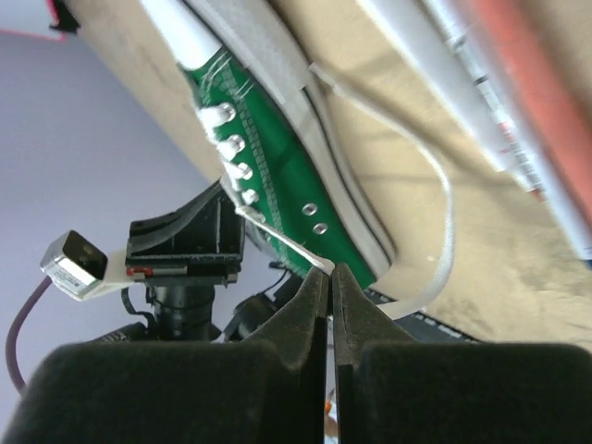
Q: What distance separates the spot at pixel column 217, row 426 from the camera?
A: I'd estimate 3.1 cm.
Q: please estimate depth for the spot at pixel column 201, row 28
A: Estimated at 18.3 cm.
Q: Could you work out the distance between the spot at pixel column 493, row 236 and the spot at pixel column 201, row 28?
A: Best guess: 16.7 cm.
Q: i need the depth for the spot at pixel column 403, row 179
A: 21.7 cm.
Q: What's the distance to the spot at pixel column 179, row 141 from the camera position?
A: It's about 67.6 cm away.
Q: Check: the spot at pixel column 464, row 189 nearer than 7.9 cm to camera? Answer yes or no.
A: No.
